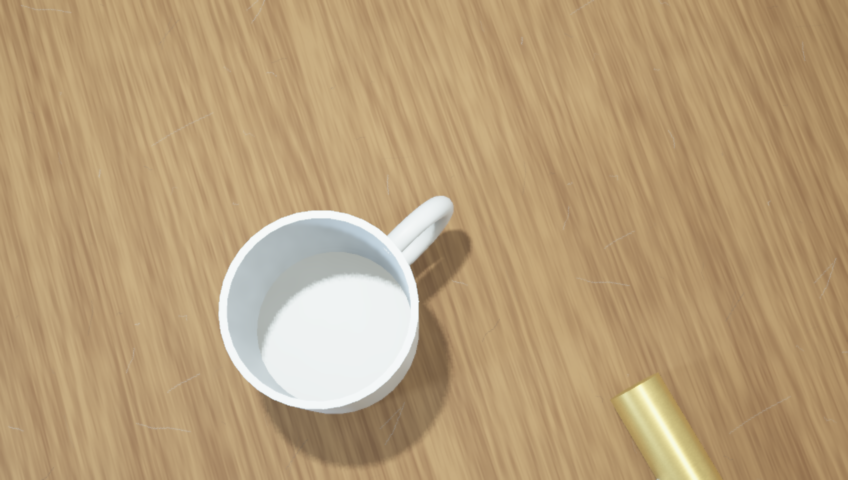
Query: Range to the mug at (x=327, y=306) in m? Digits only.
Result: 0.518
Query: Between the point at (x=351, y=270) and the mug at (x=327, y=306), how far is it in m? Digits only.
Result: 0.022
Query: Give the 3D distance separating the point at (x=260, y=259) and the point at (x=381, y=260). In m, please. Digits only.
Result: 0.063
